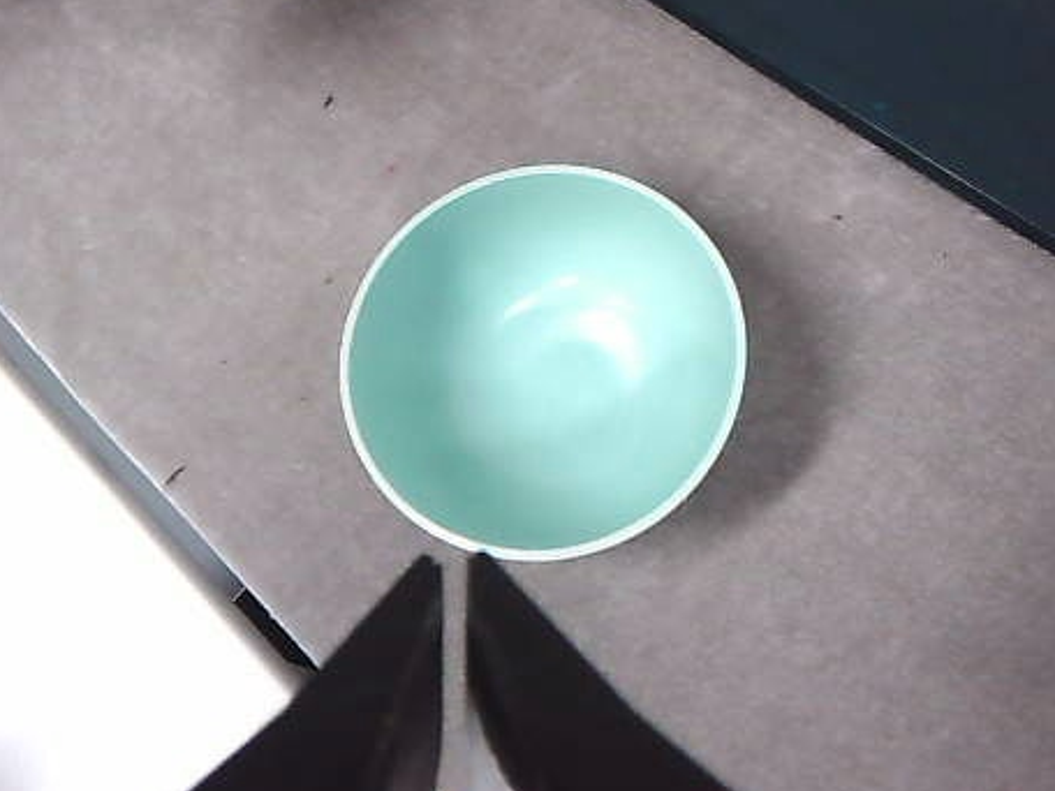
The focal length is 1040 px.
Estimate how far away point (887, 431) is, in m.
0.322
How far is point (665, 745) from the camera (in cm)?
8.1
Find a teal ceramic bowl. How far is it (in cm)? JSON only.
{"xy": [540, 371], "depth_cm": 35.6}
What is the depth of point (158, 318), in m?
0.407
